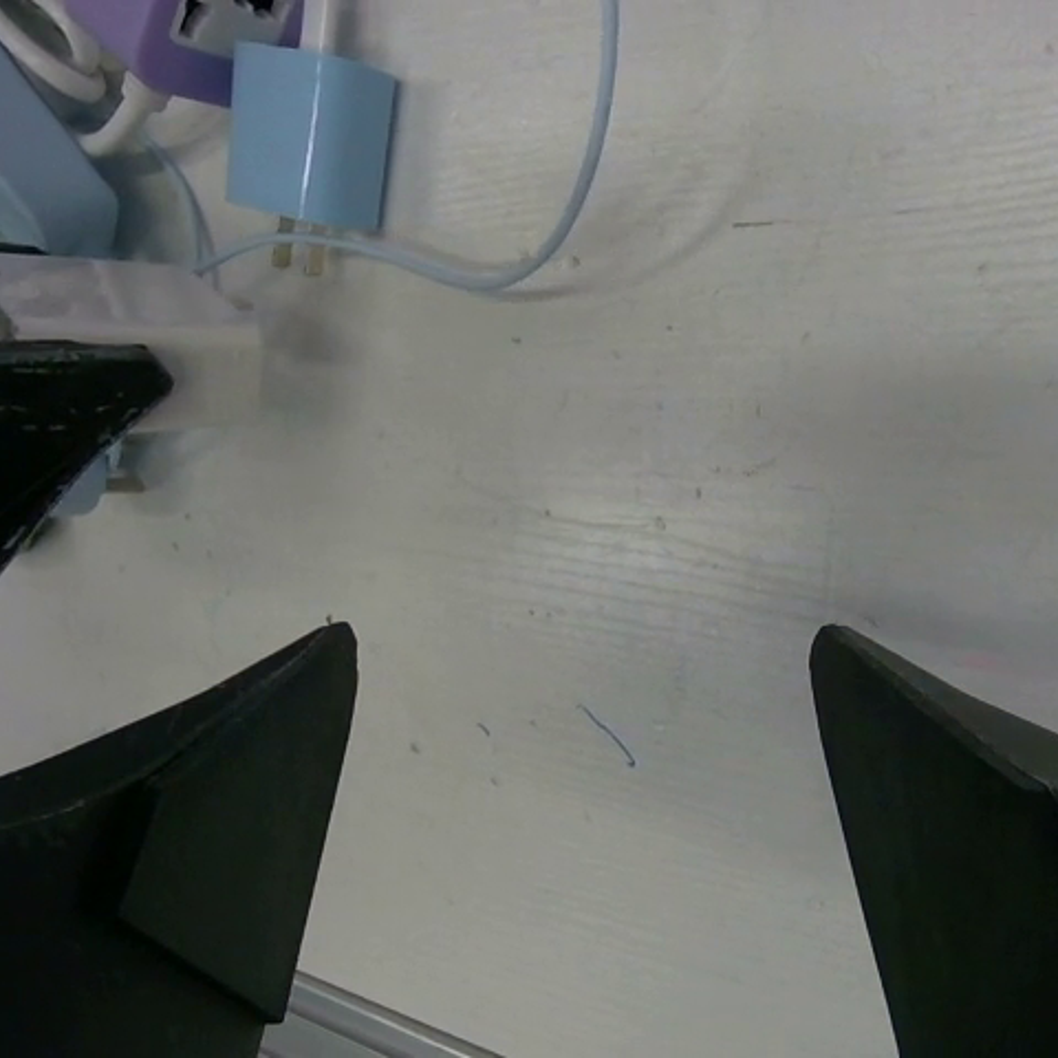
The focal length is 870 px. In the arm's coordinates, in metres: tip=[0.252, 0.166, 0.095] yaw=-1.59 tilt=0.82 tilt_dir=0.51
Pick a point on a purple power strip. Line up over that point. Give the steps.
Purple power strip: at (173, 45)
Spot straight below the gripper: (743, 557)
Error right in the picture ≈ -0.142 m
Error up in the picture ≈ 0.130 m
Picture right, in the arm's axes = (cos(yaw), sin(yaw)) = (cos(-1.59), sin(-1.59)) = (-0.019, -1.000)
Picture up, in the arm's axes = (-sin(yaw), cos(yaw)) = (1.000, -0.019)
Move = error right × picture right + error up × picture up = -0.142 × (-0.019, -1.000) + 0.130 × (1.000, -0.019) = (0.133, 0.140) m
New position = tip + move = (0.252, 0.166) + (0.133, 0.140) = (0.385, 0.306) m
Distance to move = √(0.133² + 0.140²) = 0.193 m
Lined up before the move (within 0.02 m)? 0.193 ≥ 0.02, so no
